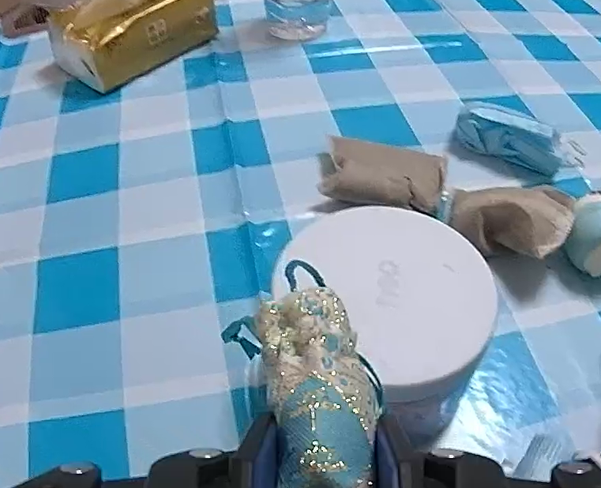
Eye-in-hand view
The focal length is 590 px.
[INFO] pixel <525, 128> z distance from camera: 376 mm
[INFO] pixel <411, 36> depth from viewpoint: 535 mm
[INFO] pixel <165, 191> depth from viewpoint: 386 mm
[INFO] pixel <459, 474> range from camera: 88 mm
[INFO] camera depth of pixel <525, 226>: 316 mm
